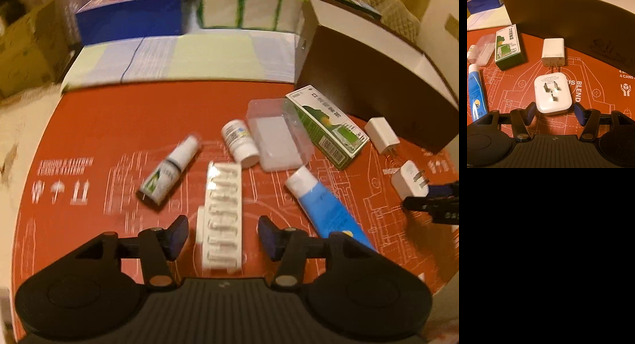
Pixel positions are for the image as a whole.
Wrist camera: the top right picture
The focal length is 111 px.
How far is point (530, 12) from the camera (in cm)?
19.2
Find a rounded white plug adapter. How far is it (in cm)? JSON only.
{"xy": [553, 93], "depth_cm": 13.6}
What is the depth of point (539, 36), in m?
0.25
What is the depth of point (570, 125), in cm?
15.4
